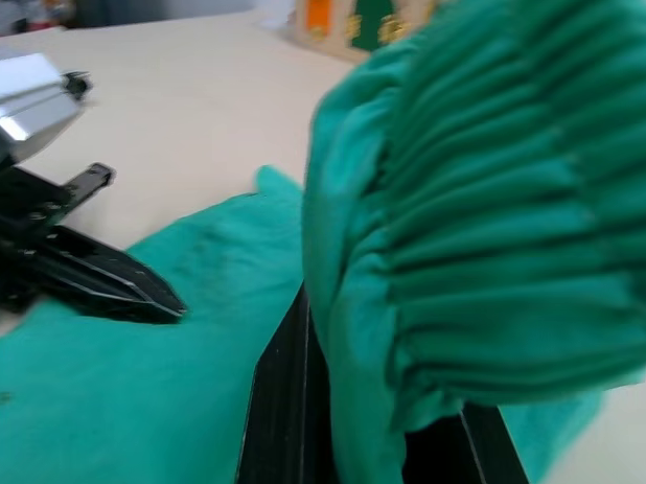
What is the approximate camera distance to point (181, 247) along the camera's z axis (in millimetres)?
221

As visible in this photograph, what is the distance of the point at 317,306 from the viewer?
2.58 inches

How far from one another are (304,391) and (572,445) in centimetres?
14.5

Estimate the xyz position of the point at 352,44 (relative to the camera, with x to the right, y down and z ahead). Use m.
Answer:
(0.043, -0.282, 0.582)

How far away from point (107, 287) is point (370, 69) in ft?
0.56

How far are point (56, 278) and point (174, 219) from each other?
0.296 feet

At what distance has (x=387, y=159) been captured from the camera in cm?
6.0

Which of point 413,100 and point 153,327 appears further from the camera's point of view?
point 153,327

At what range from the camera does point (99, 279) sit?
191 millimetres

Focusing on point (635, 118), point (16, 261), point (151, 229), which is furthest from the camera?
point (151, 229)

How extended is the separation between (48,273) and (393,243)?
0.19 meters

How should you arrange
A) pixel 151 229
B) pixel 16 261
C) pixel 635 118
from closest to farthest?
pixel 635 118
pixel 16 261
pixel 151 229

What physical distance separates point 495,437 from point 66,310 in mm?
196

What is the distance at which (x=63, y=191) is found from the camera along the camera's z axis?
0.671 ft

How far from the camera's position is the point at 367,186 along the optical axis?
60 millimetres

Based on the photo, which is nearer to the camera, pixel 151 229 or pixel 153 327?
pixel 153 327

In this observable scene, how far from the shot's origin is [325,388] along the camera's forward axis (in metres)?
0.06

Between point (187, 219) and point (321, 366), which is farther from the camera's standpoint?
point (187, 219)

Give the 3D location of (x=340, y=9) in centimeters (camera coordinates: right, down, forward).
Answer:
(2.4, -32.4, 56.7)

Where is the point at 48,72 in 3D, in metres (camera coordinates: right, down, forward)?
(-0.105, -0.065, 0.156)

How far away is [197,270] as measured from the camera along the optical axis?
20.6cm

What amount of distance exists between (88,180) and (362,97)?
213 mm

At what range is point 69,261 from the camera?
0.19 metres
